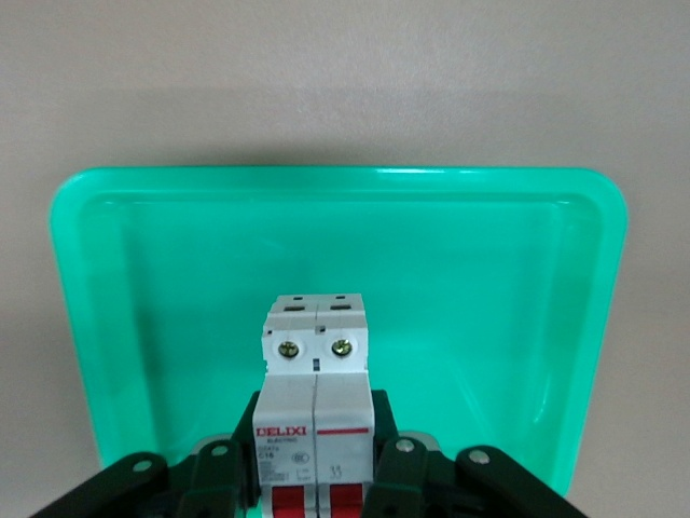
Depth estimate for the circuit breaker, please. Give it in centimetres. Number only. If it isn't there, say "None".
12.3
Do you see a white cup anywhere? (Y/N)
N
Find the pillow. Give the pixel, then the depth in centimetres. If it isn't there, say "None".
None
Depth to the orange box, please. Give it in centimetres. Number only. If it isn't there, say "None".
None
